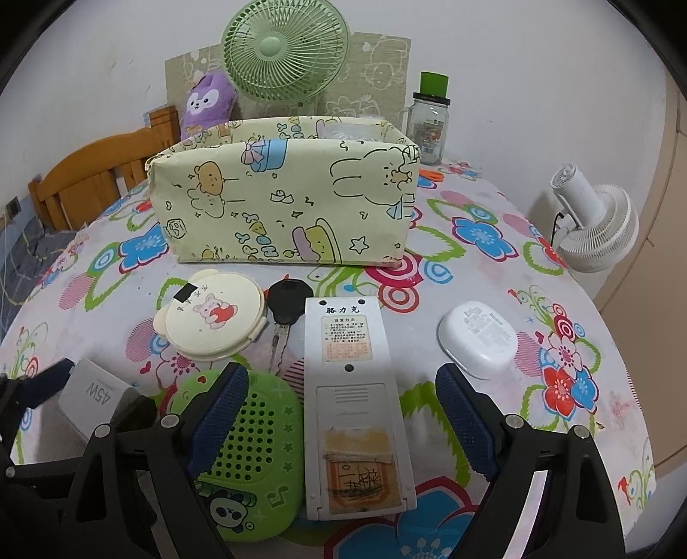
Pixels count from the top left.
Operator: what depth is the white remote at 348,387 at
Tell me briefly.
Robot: Its depth is about 0.116 meters.
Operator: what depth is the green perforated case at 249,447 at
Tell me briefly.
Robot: Its depth is about 0.103 meters.
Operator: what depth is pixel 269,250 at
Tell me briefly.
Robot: Its depth is about 0.191 meters.
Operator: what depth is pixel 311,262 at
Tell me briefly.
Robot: Its depth is about 0.200 meters.
